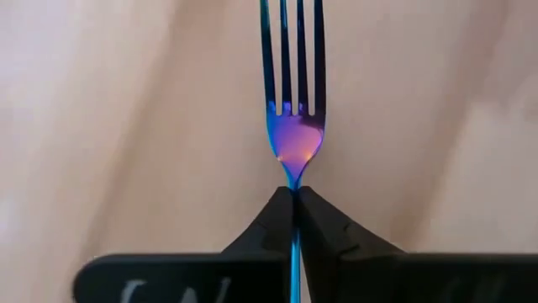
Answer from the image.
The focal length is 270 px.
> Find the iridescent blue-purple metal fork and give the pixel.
(293, 126)
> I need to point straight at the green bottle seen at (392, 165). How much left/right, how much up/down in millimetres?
Not found.
